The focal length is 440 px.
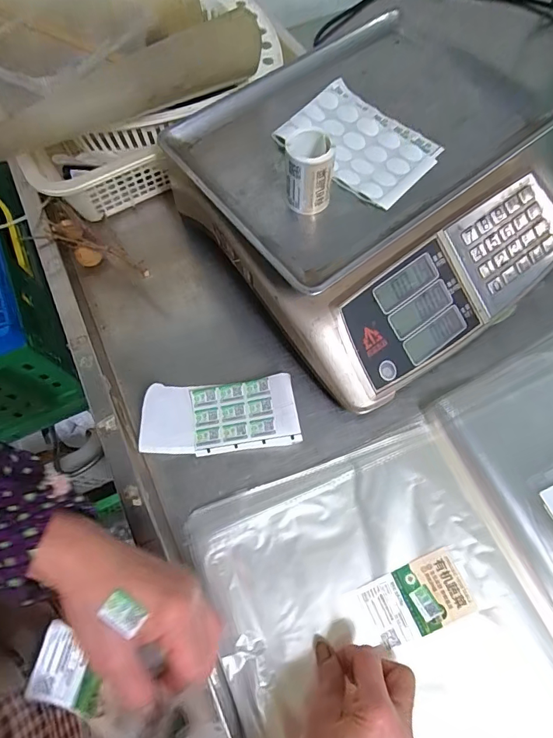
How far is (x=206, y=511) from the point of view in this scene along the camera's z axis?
41.3 cm

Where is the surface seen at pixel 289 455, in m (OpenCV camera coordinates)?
(0.012, 0.086, 0.436)

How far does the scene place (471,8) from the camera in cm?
72.3

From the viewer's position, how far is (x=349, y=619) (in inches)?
14.84

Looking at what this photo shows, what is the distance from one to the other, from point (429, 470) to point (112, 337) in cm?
36.7

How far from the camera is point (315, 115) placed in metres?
0.464

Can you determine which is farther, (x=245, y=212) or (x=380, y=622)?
(x=245, y=212)

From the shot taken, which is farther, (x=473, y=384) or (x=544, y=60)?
(x=544, y=60)

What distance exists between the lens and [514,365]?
0.461m

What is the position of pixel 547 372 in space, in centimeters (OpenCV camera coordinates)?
(28.1, 0.4, 45.4)

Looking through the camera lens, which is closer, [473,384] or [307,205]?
[307,205]

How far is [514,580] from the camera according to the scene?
381mm

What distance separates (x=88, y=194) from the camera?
0.482 m

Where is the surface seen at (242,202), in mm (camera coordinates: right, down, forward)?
(-33, -161, 425)

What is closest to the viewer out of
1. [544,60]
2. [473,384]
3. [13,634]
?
[13,634]

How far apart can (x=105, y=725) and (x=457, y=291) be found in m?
0.471

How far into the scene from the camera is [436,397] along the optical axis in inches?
17.65

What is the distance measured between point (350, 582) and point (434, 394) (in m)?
0.201

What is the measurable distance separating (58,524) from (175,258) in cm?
36.4

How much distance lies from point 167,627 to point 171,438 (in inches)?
7.37

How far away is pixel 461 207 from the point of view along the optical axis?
44.1 cm

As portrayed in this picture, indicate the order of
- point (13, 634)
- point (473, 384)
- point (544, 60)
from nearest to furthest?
point (13, 634)
point (473, 384)
point (544, 60)

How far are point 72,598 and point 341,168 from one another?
424 millimetres
